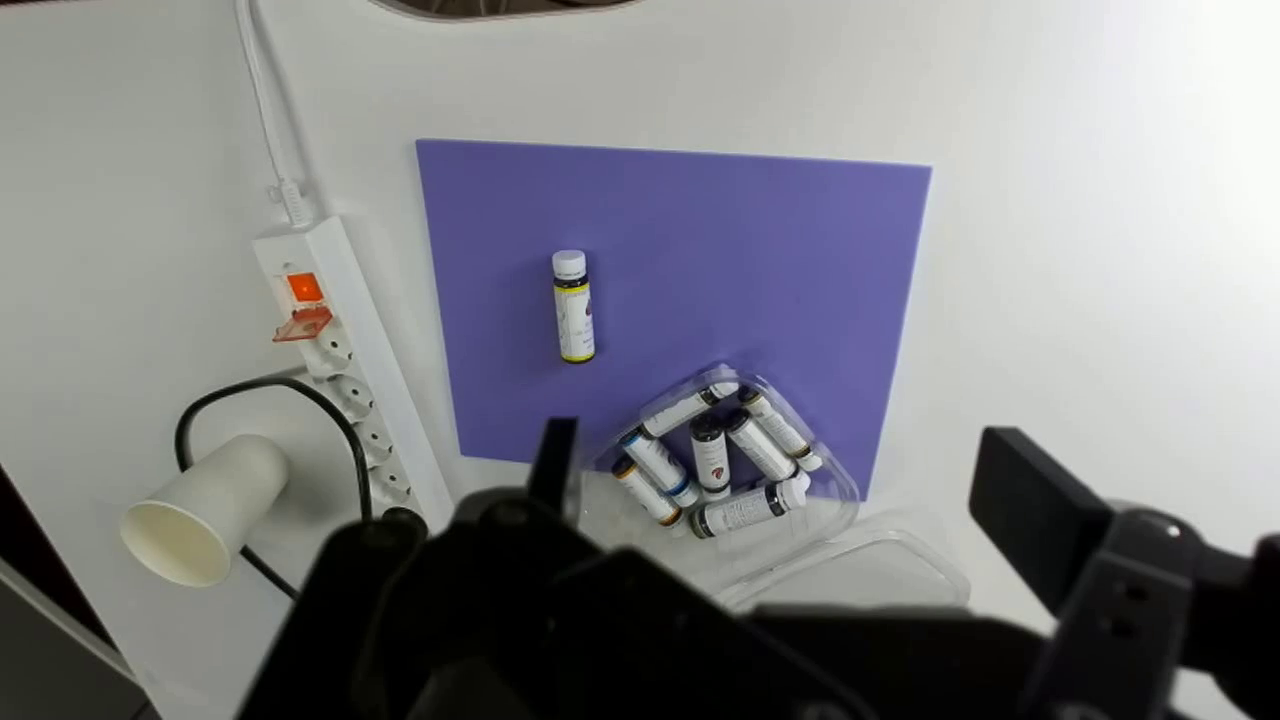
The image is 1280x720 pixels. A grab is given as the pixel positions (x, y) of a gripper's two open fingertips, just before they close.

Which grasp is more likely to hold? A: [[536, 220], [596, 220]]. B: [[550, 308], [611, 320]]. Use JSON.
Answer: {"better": "B", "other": "misses"}

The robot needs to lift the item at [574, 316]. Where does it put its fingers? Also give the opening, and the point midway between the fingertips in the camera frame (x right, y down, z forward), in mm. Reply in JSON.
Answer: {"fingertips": [[548, 300], [608, 302]], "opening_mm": 43, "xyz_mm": [-46, -44, 515]}

